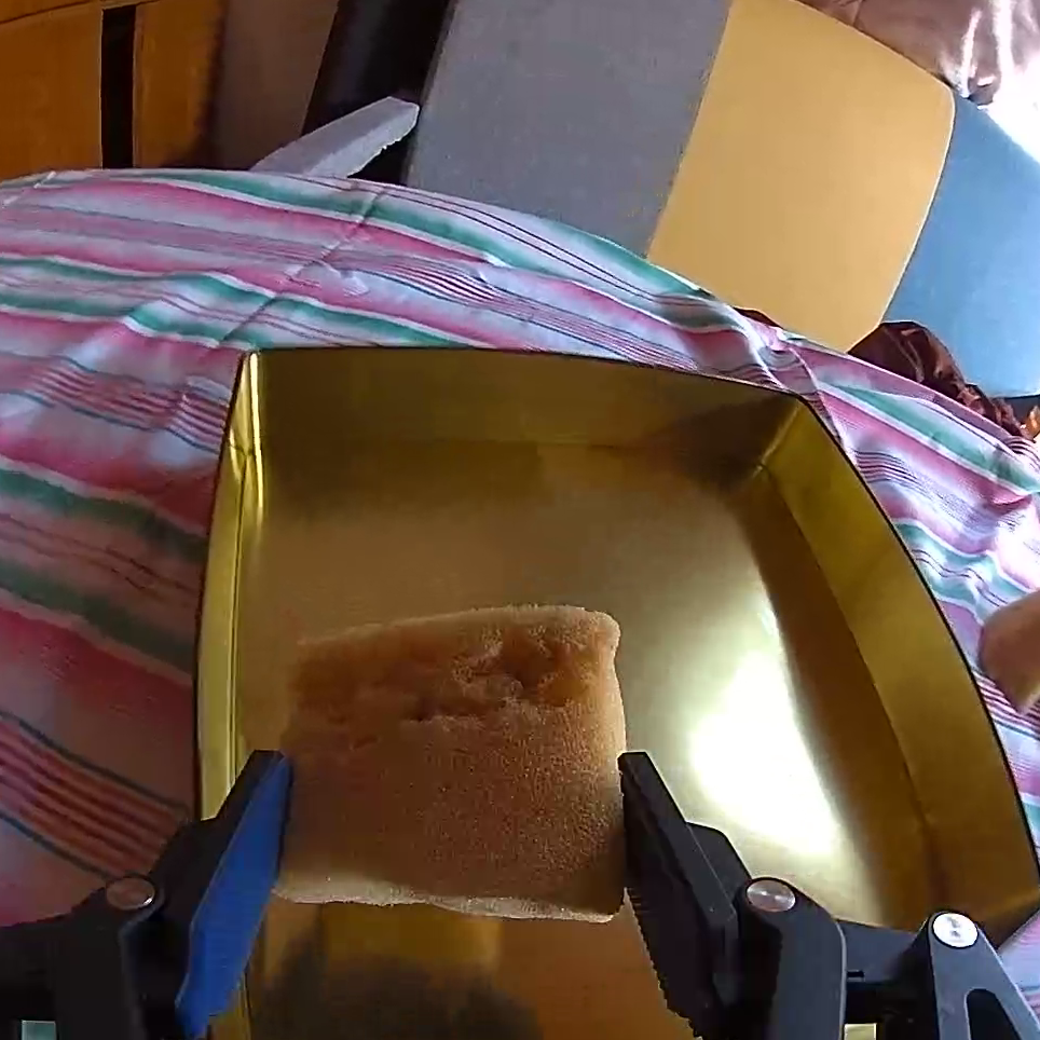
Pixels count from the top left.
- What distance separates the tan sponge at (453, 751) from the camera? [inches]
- 4.2 inches
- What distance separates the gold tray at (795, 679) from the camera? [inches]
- 10.1 inches
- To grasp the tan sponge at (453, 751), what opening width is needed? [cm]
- 5.5 centimeters
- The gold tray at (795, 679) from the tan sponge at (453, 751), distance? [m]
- 0.213 meters
